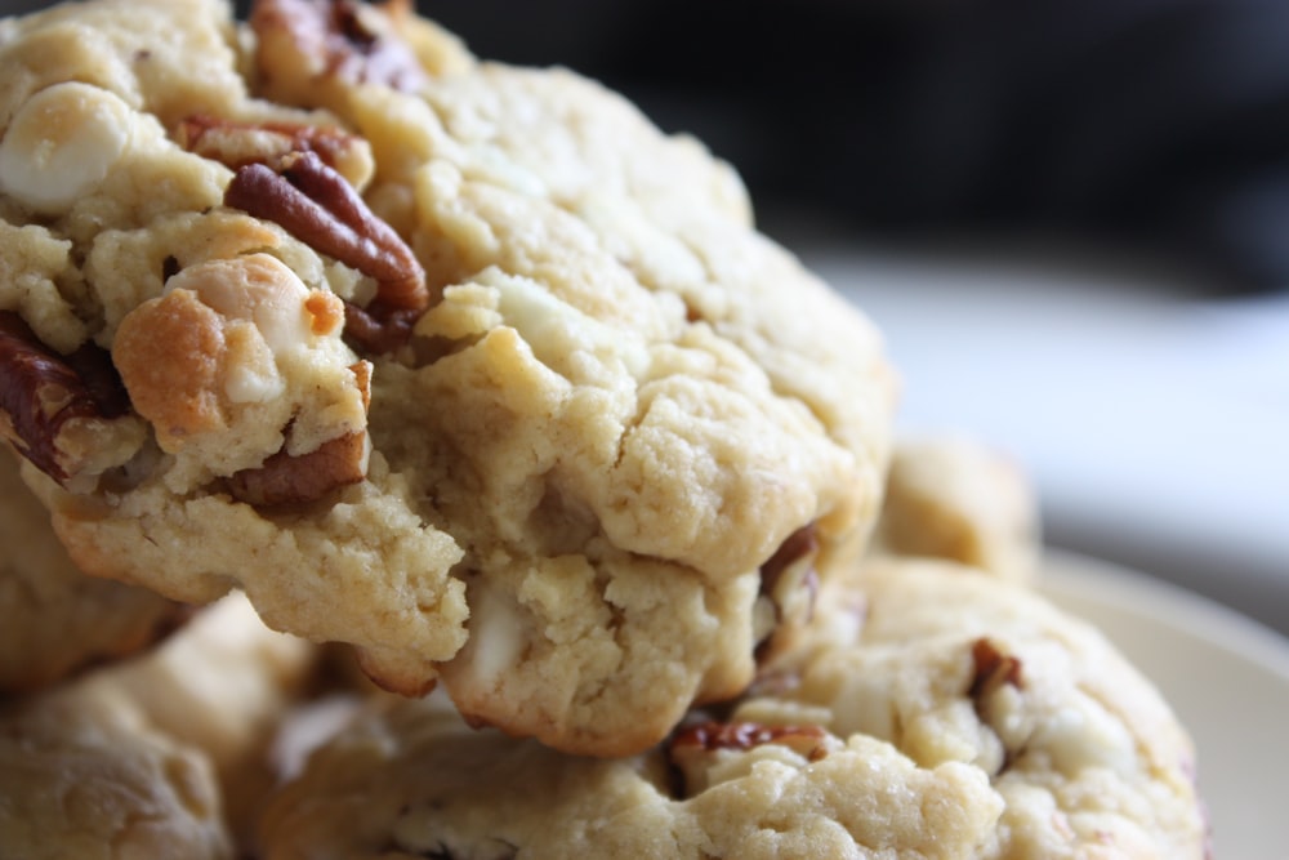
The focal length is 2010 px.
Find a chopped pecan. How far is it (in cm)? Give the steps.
Pixel: (340, 240)
Edge pixels: (266, 165), (415, 317)
Apparent span = √((415 - 266)² + (317 - 165)²) = 213 px
True span ≈ 1.4 cm
Depth = focal length × true span / apparent span = 2010 × 1.4 / 213 = 13.2 cm
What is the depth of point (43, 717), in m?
0.156
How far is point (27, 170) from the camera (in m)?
0.129
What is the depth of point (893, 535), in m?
0.194
